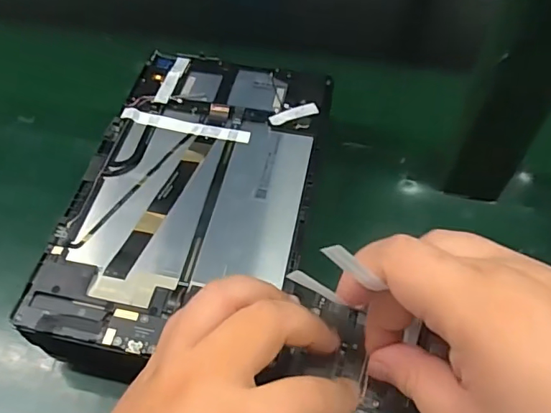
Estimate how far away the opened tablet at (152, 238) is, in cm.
32.7
